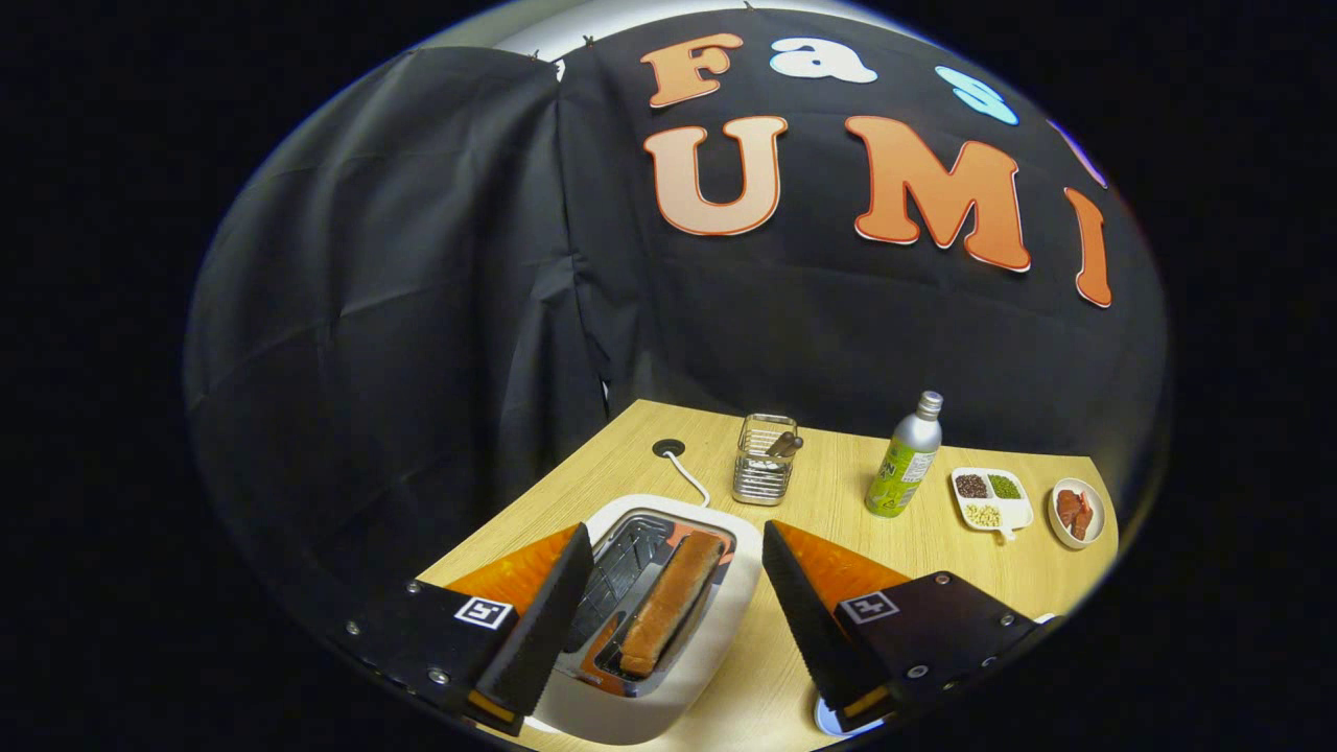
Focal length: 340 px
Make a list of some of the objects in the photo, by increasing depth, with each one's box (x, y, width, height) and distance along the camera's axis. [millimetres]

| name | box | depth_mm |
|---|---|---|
| green aluminum bottle | [865, 391, 78, 127] | 307 |
| metal wire basket | [732, 414, 65, 92] | 395 |
| orange letter | [644, 116, 144, 119] | 611 |

